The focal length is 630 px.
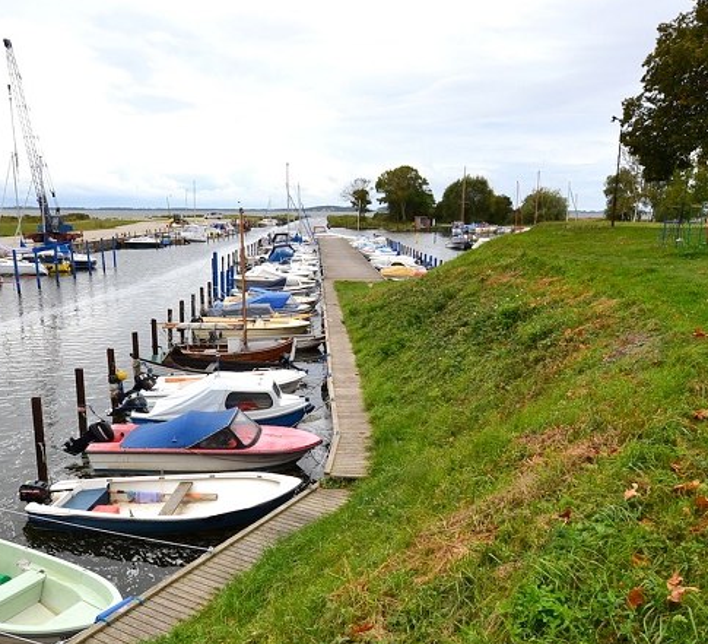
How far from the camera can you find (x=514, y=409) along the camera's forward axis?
11.4 meters

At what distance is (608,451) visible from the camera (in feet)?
24.4

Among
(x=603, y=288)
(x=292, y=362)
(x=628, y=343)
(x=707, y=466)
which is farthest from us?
(x=292, y=362)

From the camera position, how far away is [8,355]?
96.6 ft

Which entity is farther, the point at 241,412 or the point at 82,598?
the point at 241,412

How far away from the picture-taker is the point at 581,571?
17.5 ft

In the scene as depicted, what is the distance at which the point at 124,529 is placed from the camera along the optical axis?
12.7 m

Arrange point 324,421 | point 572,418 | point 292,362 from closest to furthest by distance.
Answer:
point 572,418, point 324,421, point 292,362

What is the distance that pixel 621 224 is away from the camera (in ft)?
151

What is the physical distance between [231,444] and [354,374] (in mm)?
6402

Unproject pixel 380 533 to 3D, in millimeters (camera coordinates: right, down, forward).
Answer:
(358, 2921, 8523)

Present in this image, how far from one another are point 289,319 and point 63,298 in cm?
2705

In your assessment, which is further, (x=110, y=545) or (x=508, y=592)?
(x=110, y=545)

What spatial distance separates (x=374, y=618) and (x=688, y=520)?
2.98 m

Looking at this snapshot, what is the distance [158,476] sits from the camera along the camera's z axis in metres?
14.2

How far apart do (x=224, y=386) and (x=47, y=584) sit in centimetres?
878

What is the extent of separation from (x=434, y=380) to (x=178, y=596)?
28.4 ft

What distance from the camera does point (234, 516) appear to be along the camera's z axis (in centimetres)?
1267

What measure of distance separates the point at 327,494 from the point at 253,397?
676 centimetres

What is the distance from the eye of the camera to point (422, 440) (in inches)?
499

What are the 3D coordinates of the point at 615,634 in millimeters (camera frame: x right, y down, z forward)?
(1958, 2350, 4686)

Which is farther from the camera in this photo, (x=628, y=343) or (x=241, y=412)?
(x=241, y=412)

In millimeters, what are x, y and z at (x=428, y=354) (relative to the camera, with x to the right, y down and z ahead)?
(2109, 939, 17972)
